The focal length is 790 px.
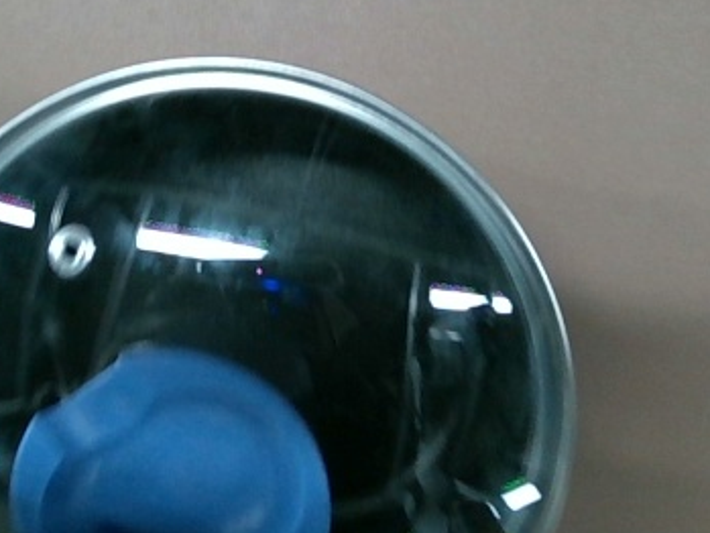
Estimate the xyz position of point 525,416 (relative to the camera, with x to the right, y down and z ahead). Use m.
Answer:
(0.037, 0.033, 0.180)

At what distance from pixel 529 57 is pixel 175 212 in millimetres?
144

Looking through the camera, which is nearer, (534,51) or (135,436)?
(135,436)

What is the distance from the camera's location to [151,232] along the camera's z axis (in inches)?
6.64

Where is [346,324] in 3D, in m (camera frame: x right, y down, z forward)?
(-0.002, 0.012, 0.173)

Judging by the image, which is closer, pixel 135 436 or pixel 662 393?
pixel 135 436

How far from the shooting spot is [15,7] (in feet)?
0.835

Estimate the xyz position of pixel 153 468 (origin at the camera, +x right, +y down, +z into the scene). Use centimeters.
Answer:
(-3.6, 3.6, 14.0)

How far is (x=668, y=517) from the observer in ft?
0.957

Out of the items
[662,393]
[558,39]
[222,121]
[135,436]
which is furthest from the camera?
[662,393]

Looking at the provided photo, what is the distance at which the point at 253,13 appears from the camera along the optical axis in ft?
0.842

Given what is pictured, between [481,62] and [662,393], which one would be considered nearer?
[481,62]

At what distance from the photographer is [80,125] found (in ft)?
0.550

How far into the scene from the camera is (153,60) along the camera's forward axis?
0.259 meters

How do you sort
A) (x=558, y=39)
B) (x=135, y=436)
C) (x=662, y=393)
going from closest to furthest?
(x=135, y=436), (x=558, y=39), (x=662, y=393)

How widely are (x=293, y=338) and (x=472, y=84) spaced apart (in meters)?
0.130

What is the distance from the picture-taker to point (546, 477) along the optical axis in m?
0.182

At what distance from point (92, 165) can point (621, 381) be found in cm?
19.6

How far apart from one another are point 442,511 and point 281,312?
0.185 feet

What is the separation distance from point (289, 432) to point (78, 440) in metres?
0.038

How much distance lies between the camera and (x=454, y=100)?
263mm

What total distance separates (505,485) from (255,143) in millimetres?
93

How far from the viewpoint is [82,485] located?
139mm
